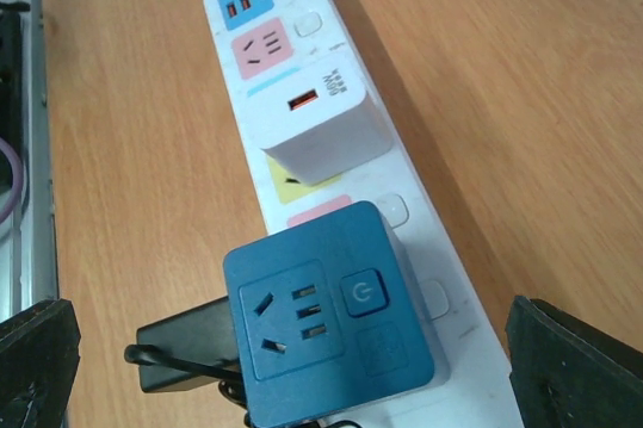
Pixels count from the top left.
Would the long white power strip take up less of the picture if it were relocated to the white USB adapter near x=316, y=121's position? no
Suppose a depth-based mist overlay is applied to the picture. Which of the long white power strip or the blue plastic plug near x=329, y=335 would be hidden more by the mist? the long white power strip
